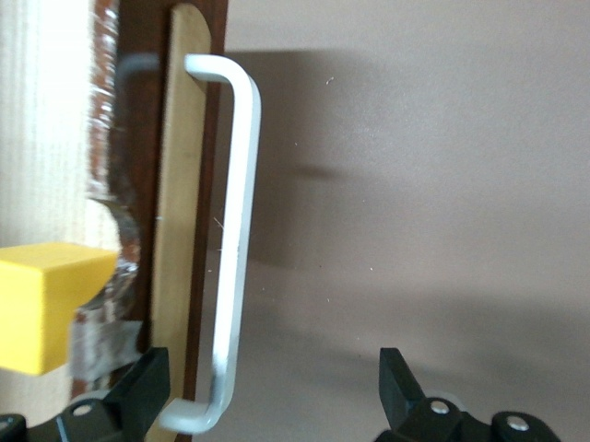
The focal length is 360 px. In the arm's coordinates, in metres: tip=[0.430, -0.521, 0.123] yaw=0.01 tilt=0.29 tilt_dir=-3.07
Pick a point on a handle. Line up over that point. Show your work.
Handle: at (238, 230)
Spot straight below the gripper: (331, 284)
Gap right in the image ≈ -0.011 m
Gap up in the image ≈ 0.062 m
Image right, in the arm's axes = (cos(yaw), sin(yaw)) = (cos(0.01), sin(0.01)) = (1.000, 0.010)
Image up, in the arm's axes = (-sin(yaw), cos(yaw)) = (-0.010, 1.000)
Move = gap right · image right + gap up · image up = -0.011 · (1.000, 0.010) + 0.062 · (-0.010, 1.000) = (-0.012, 0.062) m
Target = tip + move = (0.430, -0.521) + (-0.012, 0.062) = (0.418, -0.459) m
Length of the move = √((-0.012)² + 0.062²) = 0.063 m
Lined up before moving (within 0.02 m)? 0.063 ≥ 0.02, so no
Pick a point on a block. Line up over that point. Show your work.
Block: at (42, 308)
Spot straight below the gripper: (331, 284)
Gap right in the image ≈ -0.095 m
Gap up in the image ≈ 0.030 m (measured in the arm's xy plane; from this camera angle, the point appears below the landing spot)
Image right, in the arm's axes = (cos(yaw), sin(yaw)) = (cos(0.01), sin(0.01)) = (1.000, 0.010)
Image up, in the arm's axes = (-sin(yaw), cos(yaw)) = (-0.010, 1.000)
Move = gap right · image right + gap up · image up = -0.095 · (1.000, 0.010) + 0.030 · (-0.010, 1.000) = (-0.095, 0.029) m
Target = tip + move = (0.430, -0.521) + (-0.095, 0.029) = (0.335, -0.492) m
Length of the move = √((-0.095)² + 0.029²) = 0.099 m
Lined up before moving (within 0.02 m)? 0.099 ≥ 0.02, so no
